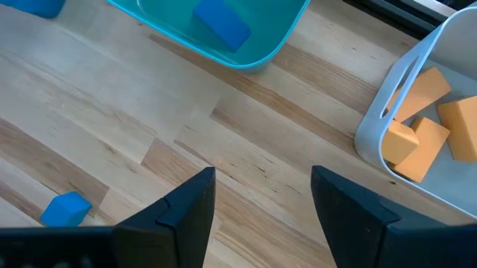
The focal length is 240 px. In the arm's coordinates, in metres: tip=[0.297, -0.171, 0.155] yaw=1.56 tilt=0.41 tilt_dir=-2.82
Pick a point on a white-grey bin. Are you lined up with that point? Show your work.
White-grey bin: pixel (446, 50)
Where the gripper would land: (273, 155)
Offset right in the picture ≈ 0.167 m
Offset up in the picture ≈ 0.104 m
Picture right, in the arm's axes = (cos(yaw), sin(yaw)) = (cos(1.56), sin(1.56)) = (0.011, 1.000)
Picture up, in the arm's axes = (-sin(yaw), cos(yaw)) = (-1.000, 0.011)
Move = offset right × picture right + offset up × picture up = 0.167 × (0.011, 1.000) + 0.104 × (-1.000, 0.011) = (-0.102, 0.168) m
Target = tip + move = (0.297, -0.171) + (-0.102, 0.168) = (0.195, -0.003) m
Distance to move = √((-0.102)² + 0.168²) = 0.197 m
Lined up (within 0.02 m)? 0.197 ≥ 0.02, so no
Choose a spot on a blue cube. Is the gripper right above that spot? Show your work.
Blue cube: pixel (68, 208)
Where the gripper would land: (273, 155)
Offset right in the picture ≈ -0.225 m
Offset up in the picture ≈ -0.058 m
Picture right, in the arm's axes = (cos(yaw), sin(yaw)) = (cos(1.56), sin(1.56)) = (0.011, 1.000)
Picture up, in the arm's axes = (-sin(yaw), cos(yaw)) = (-1.000, 0.011)
Move = offset right × picture right + offset up × picture up = -0.225 × (0.011, 1.000) + (-0.058) × (-1.000, 0.011) = (0.056, -0.226) m
Target = tip + move = (0.297, -0.171) + (0.056, -0.226) = (0.353, -0.397) m
Distance to move = √(0.056² + (-0.226)²) = 0.233 m
Lined up (within 0.02 m)? 0.233 ≥ 0.02, so no
